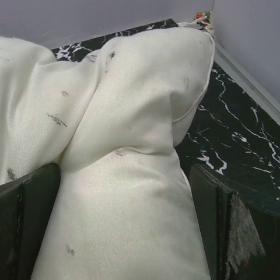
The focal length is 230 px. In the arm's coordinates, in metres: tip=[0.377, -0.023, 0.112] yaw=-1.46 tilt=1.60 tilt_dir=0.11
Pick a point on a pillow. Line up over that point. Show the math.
Pillow: at (125, 146)
Spot straight below the gripper: (124, 167)
Error right in the image ≈ 0.004 m
Error up in the image ≈ 0.001 m
Image right, in the arm's axes = (cos(yaw), sin(yaw)) = (cos(-1.46), sin(-1.46)) = (0.111, -0.994)
Image up, in the arm's axes = (-sin(yaw), cos(yaw)) = (0.994, 0.111)
Move = error right × image right + error up × image up = 0.004 × (0.111, -0.994) + 0.001 × (0.994, 0.111) = (0.001, -0.004) m
New position = tip + move = (0.377, -0.023) + (0.001, -0.004) = (0.378, -0.027) m
Distance to move = √(0.001² + (-0.004)²) = 0.004 m
Already lined up (within 0.02 m)? 0.004 < 0.02, so yes
